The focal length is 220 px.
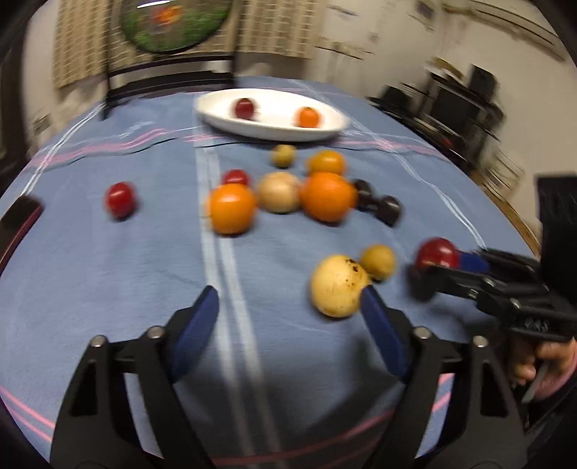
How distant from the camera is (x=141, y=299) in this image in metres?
0.11

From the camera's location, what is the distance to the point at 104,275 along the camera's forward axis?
0.12 meters

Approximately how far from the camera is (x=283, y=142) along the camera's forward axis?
11.52 inches

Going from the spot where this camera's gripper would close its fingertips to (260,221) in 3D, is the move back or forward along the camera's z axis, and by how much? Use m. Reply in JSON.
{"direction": "forward", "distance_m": 0.050}

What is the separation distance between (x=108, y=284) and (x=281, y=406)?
0.441ft

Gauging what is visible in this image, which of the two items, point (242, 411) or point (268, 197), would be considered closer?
point (242, 411)

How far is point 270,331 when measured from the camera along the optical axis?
11.6 centimetres

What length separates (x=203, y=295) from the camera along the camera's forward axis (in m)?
0.10

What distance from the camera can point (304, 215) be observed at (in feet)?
0.64

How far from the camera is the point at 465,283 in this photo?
0.10 metres

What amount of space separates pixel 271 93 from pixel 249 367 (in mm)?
484

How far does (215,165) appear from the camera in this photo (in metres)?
0.23

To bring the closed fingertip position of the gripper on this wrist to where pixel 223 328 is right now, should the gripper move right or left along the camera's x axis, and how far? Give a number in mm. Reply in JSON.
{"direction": "left", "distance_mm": 36}

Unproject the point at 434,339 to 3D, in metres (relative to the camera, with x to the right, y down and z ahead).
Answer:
(0.056, 0.042, 0.063)

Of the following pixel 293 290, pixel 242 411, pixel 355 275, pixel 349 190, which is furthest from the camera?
pixel 349 190

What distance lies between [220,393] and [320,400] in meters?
0.05

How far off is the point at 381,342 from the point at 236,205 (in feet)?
0.40

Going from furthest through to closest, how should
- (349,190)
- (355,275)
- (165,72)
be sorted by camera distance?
(165,72) > (349,190) > (355,275)

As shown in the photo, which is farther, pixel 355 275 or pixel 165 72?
pixel 165 72

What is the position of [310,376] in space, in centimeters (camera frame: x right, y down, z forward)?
(1.2, 7.7, 9.6)

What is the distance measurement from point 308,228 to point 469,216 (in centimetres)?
26.6

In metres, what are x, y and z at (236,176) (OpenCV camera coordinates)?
(-0.046, -0.046, 0.186)

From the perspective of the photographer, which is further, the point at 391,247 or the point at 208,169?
the point at 208,169

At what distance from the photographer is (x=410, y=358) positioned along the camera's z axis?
2.40 inches

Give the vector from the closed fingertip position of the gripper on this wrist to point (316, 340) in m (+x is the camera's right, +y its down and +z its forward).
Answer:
(0.017, 0.030, -0.014)

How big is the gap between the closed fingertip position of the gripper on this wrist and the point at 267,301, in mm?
16

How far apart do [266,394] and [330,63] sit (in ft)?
4.82
